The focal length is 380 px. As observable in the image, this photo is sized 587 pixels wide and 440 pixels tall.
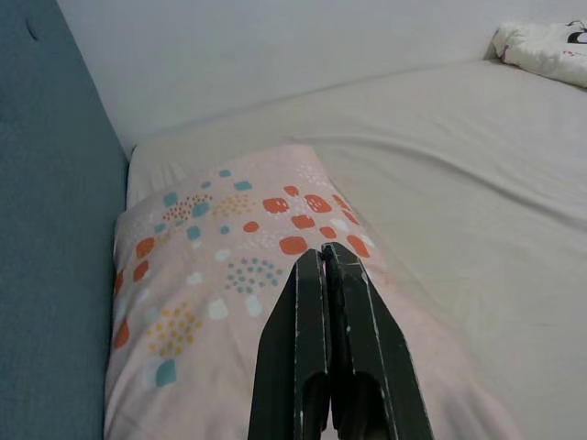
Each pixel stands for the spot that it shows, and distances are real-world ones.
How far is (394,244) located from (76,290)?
0.42 meters

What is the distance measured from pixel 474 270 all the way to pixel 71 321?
0.49m

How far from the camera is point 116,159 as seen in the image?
0.73 meters

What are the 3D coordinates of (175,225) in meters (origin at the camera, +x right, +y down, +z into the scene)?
(-0.150, 0.008, 0.481)

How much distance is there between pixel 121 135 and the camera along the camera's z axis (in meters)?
0.81

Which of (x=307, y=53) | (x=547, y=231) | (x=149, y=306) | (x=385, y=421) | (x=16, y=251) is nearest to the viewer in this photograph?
(x=385, y=421)

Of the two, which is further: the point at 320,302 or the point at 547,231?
the point at 547,231

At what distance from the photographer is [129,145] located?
83.6 cm

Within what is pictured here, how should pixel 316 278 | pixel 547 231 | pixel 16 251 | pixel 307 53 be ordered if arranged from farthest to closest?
1. pixel 307 53
2. pixel 547 231
3. pixel 16 251
4. pixel 316 278

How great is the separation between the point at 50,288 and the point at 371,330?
1.131 feet

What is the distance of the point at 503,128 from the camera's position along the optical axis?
77.5cm

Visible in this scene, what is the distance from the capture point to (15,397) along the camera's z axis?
9.67 inches

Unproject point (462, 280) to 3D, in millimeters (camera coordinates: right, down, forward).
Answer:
(234, 83, 514)

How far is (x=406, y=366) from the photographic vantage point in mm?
67

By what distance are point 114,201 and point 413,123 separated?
606mm

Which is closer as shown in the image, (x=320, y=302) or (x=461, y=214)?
(x=320, y=302)

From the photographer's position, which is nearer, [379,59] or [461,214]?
[461,214]

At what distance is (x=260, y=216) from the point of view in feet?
1.53

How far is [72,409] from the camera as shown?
308mm

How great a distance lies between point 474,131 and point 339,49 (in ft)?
1.19

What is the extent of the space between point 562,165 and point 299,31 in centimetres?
59.1

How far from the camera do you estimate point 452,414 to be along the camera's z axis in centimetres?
31.1

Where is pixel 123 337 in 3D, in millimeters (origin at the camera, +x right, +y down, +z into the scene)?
(-168, 117, 371)
